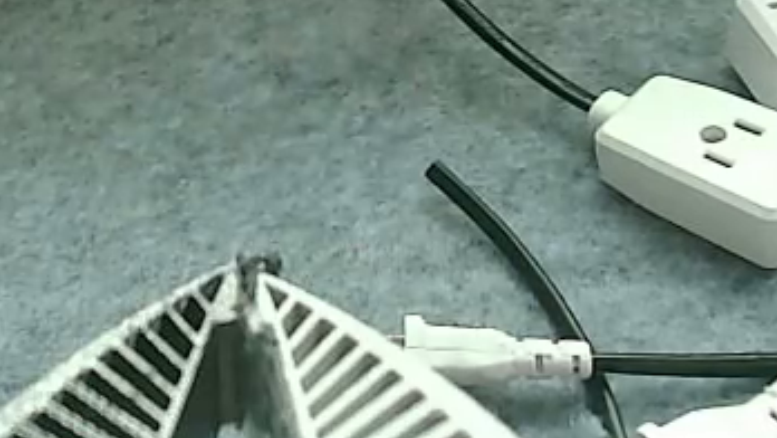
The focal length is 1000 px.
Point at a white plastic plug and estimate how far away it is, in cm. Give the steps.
Pixel: (733, 170)
Edge pixels: (679, 225), (742, 99)
Size in the image = √((742 - 679)² + (225 - 99)²) = 141 px
True size ≈ 3.3 cm
Depth = focal length × true size / size in the image = 1000 × 3.3 / 141 = 23.4 cm
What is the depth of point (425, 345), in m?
0.209
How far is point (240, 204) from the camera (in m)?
0.281
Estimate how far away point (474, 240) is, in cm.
25.1
